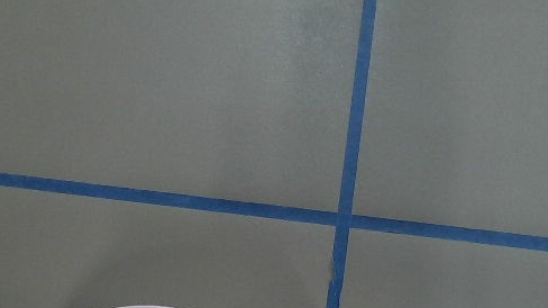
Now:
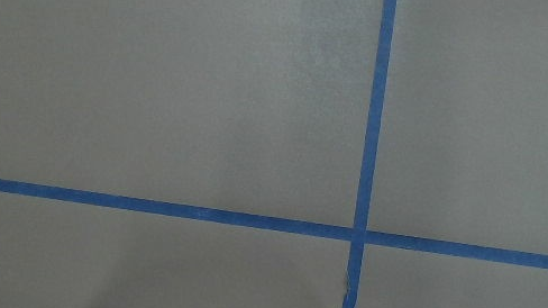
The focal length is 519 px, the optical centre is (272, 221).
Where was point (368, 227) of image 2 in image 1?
[354, 211]
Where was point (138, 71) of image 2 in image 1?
[114, 55]
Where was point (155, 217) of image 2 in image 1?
[134, 205]
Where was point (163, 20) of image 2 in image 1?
[139, 2]
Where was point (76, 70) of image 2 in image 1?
[50, 55]
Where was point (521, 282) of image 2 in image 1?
[511, 265]
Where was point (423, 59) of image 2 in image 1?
[408, 36]
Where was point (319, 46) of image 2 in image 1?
[300, 25]
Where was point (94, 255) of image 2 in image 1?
[73, 246]
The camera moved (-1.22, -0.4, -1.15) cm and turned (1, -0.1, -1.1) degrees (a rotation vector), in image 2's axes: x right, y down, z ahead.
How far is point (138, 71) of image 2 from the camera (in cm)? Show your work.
Match in image 1: (114, 55)
Lens distortion: small
Without the rotation = (114, 55) rotated by (-1, 0.1, 1.1) degrees = (119, 62)
Shift in x = 119 - 138 = -19 px
Pixels from centre = 119 - 272 = -153 px
Depth = (focal length * move right - pixels from centre * move ahead) / shift = (519 * (-1.22) - (-153) * (-1.15)) / (-19) = (-633.18 - 175.95) / (-19) = -809.13 / (-19) = 42.6 cm
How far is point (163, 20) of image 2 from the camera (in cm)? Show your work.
Match in image 1: (139, 2)
Lens distortion: small
Without the rotation = (139, 2) rotated by (-1, 0.1, 1.1) degrees = (145, 10)
Shift in x = 145 - 163 = -18 px
Pixels from centre = 145 - 272 = -127 px
Depth = (focal length * move right - pixels from centre * move ahead) / shift = (519 * (-1.22) - (-127) * (-1.15)) / (-18) = (-633.18 - 146.05) / (-18) = -779.23 / (-18) = 43.3 cm
